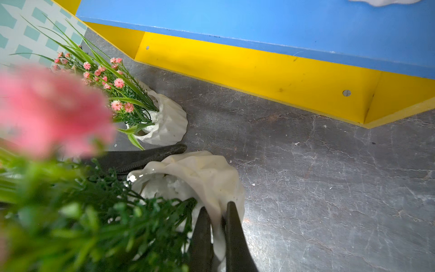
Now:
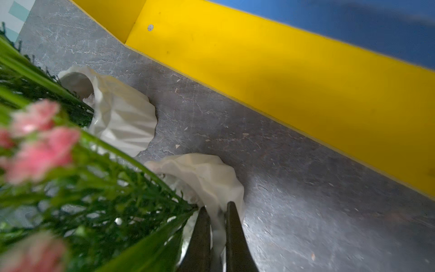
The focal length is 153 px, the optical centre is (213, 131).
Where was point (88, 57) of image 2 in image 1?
hidden
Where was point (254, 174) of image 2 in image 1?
[205, 114]
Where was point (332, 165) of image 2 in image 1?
[242, 100]
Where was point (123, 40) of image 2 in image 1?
[133, 57]
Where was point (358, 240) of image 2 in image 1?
[256, 133]
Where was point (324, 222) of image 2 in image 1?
[240, 129]
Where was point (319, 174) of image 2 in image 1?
[237, 106]
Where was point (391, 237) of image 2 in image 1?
[270, 128]
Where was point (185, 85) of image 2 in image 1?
[168, 75]
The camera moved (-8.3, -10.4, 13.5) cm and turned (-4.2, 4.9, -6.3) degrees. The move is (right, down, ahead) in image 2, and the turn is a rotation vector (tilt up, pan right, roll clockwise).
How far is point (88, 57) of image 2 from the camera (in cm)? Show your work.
Same point in image 1: hidden, so can't triangulate
Estimated depth ≈ 26.3 cm
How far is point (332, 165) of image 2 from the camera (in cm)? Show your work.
Same point in image 1: (242, 100)
Lens distortion: small
Without the rotation = (242, 100) rotated by (4.2, -4.9, 6.3) degrees = (233, 91)
Shift in x = 233 - 332 = -99 px
Pixels from centre = 233 - 213 = 20 px
Depth = (focal length × move right - pixels from centre × move ahead) / shift = (153 × (-8.3) - 20 × 13.5) / (-99) = (-1269.9 - 270) / (-99) = -1539.9 / (-99) = 15.6 cm
